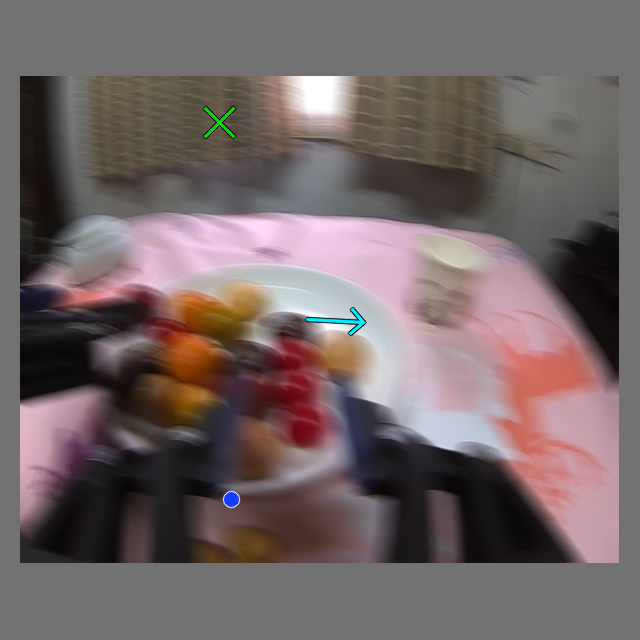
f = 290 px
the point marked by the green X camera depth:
658 millimetres
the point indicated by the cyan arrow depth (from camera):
271 millimetres
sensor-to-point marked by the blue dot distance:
154 millimetres
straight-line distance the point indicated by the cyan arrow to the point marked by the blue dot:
190 millimetres
